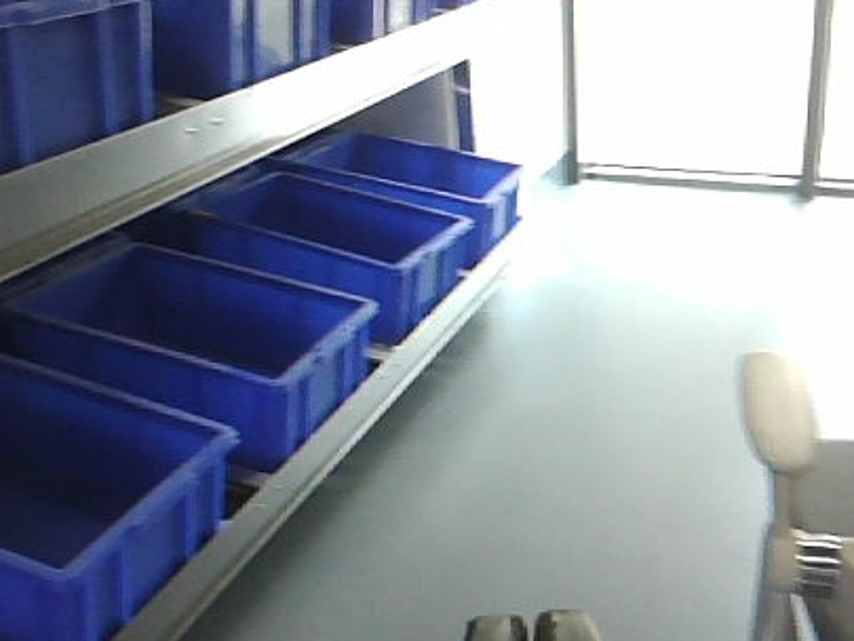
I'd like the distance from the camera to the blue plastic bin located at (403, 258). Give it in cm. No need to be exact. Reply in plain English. Maybe 237 centimetres.
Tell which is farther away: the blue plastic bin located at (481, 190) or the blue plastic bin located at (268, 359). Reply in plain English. The blue plastic bin located at (481, 190), I'd say.
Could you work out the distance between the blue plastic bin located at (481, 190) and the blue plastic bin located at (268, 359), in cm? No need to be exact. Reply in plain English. Just about 99 centimetres.
